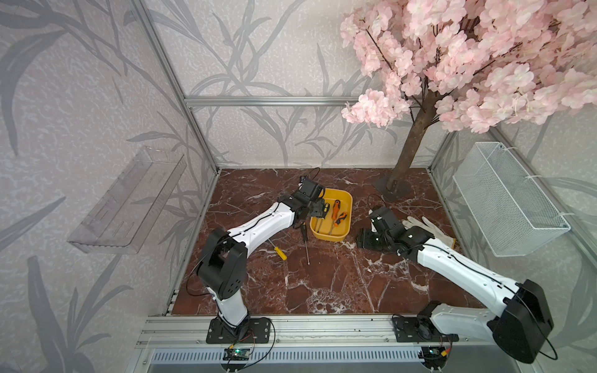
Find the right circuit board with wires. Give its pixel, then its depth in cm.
(435, 357), 72.6 cm
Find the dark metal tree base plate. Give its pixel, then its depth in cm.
(406, 191), 112.6 cm
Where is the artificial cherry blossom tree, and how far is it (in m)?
(481, 66), 0.566 m
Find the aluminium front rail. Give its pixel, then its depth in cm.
(285, 330), 76.2 cm
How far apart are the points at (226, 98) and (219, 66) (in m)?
0.125
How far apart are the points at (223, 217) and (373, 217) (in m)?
0.705
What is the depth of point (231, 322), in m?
0.608
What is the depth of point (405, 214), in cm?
104.7
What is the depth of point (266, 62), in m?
0.866
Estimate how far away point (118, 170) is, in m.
0.666
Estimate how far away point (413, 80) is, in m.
0.661
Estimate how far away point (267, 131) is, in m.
1.102
